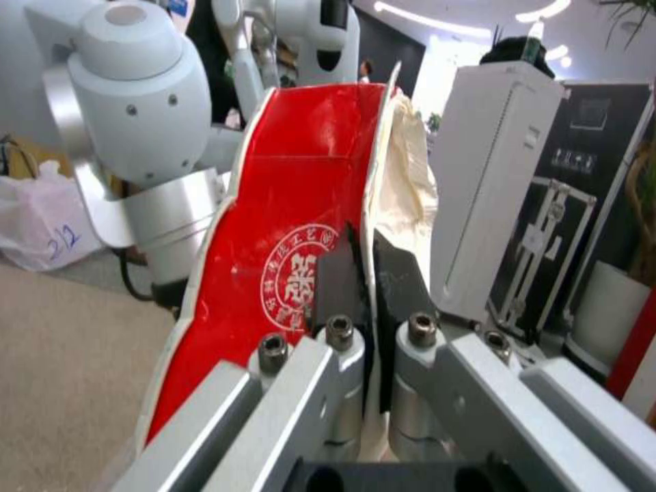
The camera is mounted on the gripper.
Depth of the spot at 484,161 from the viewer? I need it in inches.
Maybe 63.6 in.

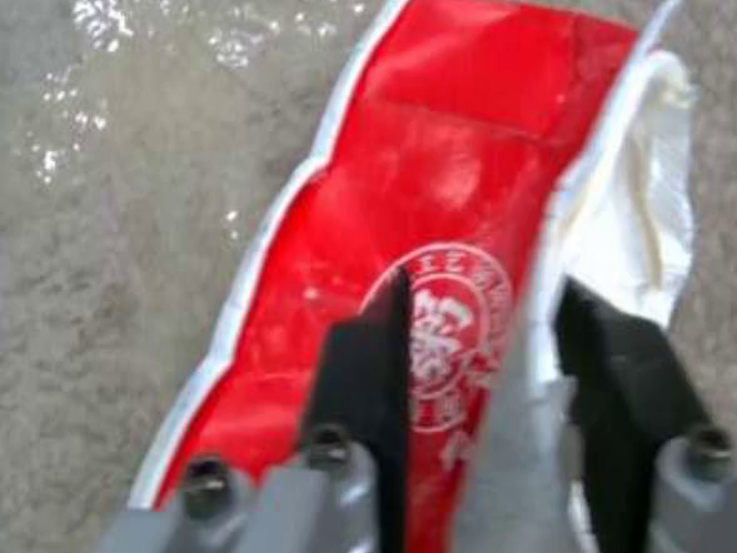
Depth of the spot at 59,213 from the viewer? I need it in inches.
Maybe 7.4 in.

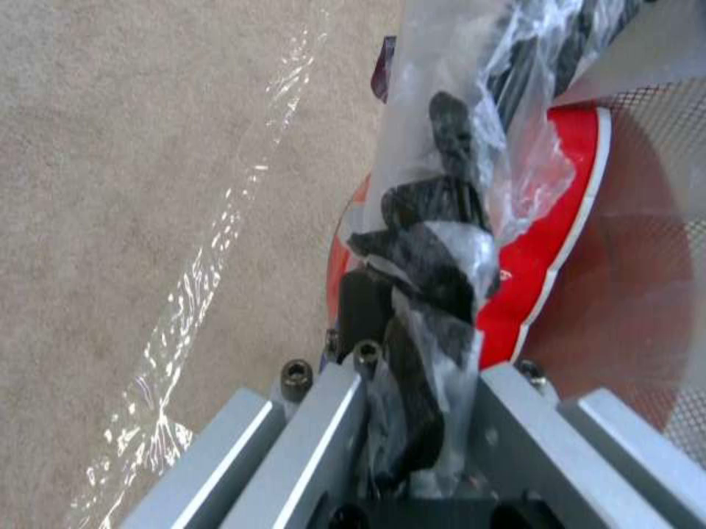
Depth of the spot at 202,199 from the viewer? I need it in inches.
Maybe 16.7 in.

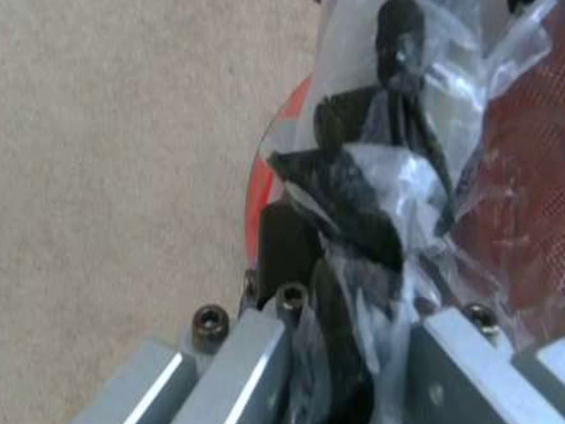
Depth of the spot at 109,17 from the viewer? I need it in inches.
Maybe 17.9 in.

